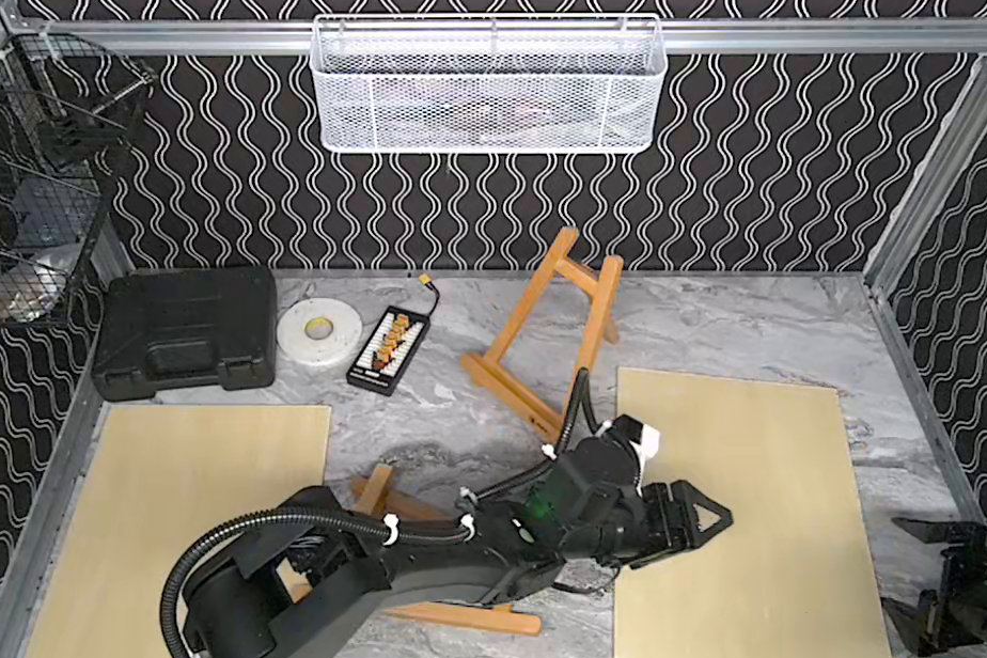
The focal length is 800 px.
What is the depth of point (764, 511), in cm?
97.4
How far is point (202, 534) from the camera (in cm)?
48.2
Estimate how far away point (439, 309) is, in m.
1.18
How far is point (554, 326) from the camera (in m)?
1.18
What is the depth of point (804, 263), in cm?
124.9
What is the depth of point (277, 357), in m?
1.13
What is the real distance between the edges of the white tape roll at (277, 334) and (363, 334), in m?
0.12
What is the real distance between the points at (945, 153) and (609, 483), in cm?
75.3
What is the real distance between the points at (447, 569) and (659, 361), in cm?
62.8
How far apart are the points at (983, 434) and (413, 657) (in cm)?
77.4
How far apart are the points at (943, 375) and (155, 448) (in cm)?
108.4
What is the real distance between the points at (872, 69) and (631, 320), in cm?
44.4
